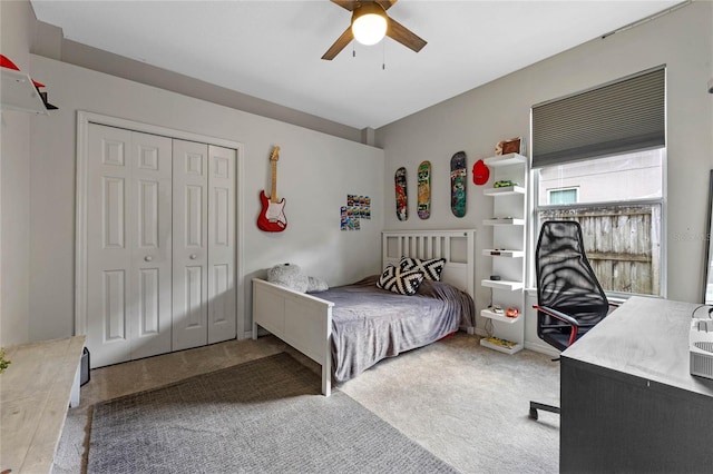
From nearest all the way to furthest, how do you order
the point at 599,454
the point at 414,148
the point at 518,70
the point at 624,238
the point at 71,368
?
1. the point at 599,454
2. the point at 71,368
3. the point at 624,238
4. the point at 518,70
5. the point at 414,148

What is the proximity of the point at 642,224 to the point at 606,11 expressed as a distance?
1.55m

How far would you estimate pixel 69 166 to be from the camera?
2.30 metres

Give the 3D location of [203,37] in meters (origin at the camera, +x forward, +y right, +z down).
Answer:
(2.41, -1.22, -1.59)

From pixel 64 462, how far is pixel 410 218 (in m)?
3.57

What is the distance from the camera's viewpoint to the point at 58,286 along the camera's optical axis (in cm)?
227

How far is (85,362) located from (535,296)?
11.9 feet

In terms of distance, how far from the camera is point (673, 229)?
212 cm

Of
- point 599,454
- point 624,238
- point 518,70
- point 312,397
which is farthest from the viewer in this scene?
point 518,70

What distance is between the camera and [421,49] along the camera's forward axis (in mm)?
2412

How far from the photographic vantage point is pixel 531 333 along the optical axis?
2.83m

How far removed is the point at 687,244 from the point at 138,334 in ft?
13.8

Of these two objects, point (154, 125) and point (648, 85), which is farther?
point (154, 125)

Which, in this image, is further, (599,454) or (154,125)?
(154,125)

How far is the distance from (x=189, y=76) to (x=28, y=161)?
5.08 ft

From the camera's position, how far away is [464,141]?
11.1 ft

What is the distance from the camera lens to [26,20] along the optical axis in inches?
80.7

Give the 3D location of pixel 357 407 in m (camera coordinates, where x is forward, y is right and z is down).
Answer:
(1.90, 0.00, 1.07)

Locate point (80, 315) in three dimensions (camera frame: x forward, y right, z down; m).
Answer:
(2.34, -2.12, 0.60)

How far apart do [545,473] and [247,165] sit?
3.24 meters

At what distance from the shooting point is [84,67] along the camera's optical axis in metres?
2.52

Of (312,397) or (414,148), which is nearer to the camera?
(312,397)

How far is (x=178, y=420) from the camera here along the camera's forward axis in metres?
1.76
